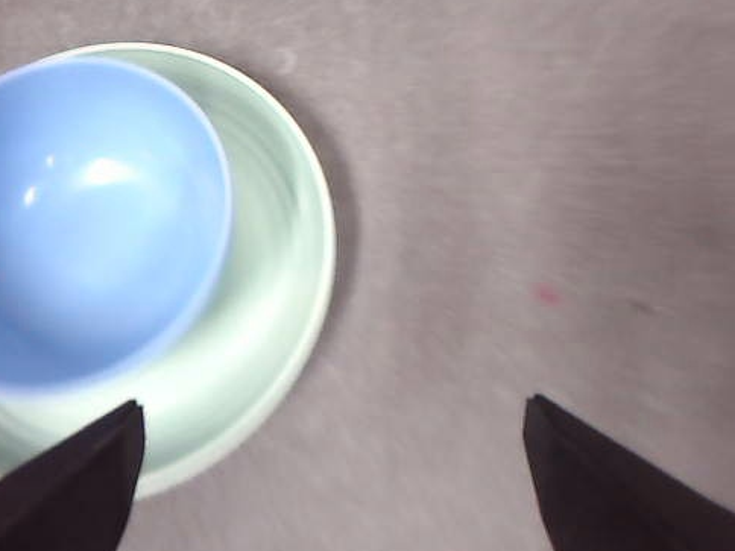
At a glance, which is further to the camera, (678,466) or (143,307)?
(143,307)

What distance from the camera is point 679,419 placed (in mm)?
285

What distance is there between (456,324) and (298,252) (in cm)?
7.6

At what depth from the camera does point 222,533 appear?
27.9 cm

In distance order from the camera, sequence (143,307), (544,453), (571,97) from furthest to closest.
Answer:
(571,97), (143,307), (544,453)

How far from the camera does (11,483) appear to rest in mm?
90

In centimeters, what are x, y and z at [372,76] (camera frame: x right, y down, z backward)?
(0.3, -9.8, -33.5)

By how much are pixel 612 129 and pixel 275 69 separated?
6.46 inches

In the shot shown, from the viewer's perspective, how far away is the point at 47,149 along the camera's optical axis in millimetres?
312

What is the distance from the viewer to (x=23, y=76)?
0.279m

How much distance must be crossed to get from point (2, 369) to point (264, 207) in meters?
0.127

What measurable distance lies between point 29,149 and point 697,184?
302 mm

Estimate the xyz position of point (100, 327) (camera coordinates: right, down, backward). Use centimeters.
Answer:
(-11.9, 2.3, -30.1)

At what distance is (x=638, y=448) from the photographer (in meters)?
0.283

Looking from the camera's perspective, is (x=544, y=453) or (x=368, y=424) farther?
(x=368, y=424)

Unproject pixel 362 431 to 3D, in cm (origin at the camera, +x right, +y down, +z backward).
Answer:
(-0.2, 6.5, -28.8)

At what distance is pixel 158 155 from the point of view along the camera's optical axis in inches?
12.53

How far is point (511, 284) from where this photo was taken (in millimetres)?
303

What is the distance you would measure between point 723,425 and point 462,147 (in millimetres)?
159

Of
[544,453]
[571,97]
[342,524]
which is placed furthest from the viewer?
[571,97]

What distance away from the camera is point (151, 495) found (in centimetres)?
28.3

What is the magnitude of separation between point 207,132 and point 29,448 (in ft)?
0.507

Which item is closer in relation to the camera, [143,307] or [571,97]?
[143,307]
